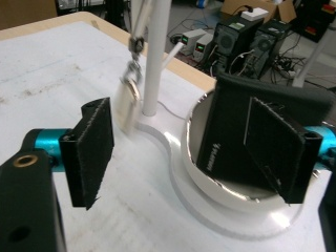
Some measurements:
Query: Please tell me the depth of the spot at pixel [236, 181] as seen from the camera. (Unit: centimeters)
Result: 23.2 cm
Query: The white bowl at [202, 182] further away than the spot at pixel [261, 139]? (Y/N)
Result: Y
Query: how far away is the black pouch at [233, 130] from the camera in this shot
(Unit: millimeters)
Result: 213 mm
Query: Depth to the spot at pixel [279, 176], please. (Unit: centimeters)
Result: 8.7 cm
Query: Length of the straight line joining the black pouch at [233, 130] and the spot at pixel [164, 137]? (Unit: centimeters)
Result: 11.7 cm
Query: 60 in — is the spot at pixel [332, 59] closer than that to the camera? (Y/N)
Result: N
